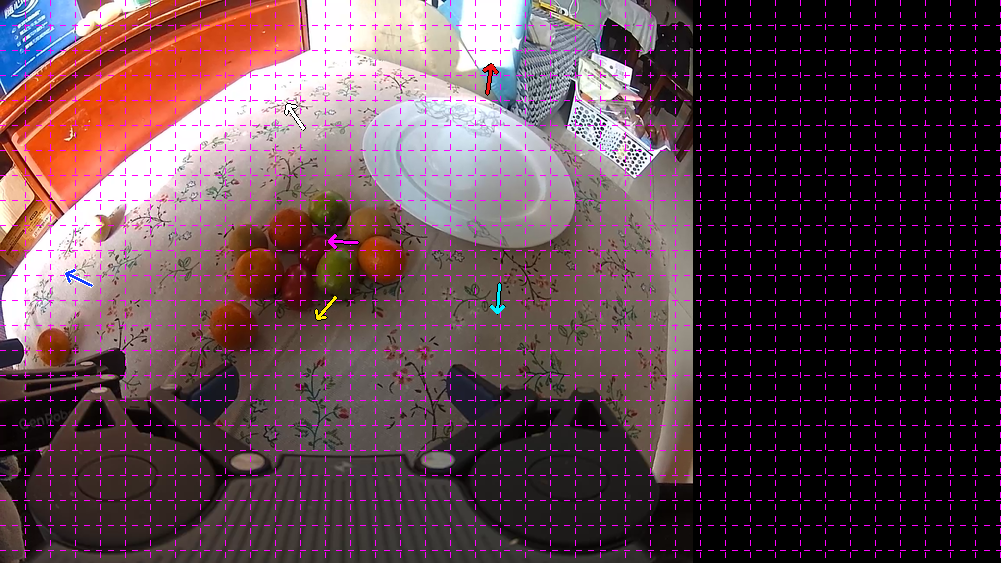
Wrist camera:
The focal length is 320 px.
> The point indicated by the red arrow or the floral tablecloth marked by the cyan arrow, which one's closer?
the floral tablecloth marked by the cyan arrow
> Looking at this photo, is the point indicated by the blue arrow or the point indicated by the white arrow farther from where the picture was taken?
the point indicated by the white arrow
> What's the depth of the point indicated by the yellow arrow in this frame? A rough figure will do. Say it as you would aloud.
twenty centimetres
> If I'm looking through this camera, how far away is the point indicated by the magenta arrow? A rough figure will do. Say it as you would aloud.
twenty-two centimetres
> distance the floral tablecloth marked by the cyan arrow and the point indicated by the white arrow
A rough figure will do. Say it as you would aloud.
thirty-one centimetres
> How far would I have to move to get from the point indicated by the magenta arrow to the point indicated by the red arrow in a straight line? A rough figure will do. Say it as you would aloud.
thirty-one centimetres
